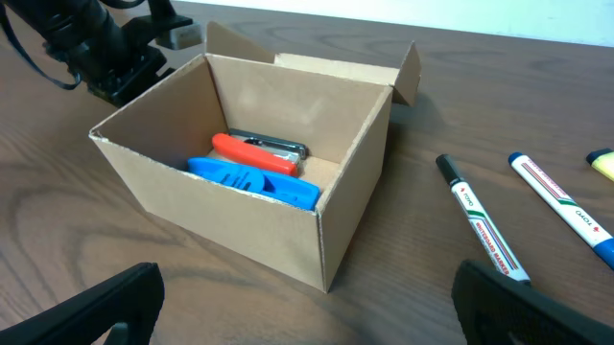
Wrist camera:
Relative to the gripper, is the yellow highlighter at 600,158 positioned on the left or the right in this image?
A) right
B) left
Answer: A
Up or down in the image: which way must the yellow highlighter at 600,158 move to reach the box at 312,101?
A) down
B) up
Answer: B
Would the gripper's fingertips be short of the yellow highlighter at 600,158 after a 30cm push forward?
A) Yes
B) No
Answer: B
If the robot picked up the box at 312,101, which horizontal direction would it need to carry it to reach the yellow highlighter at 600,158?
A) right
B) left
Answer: A
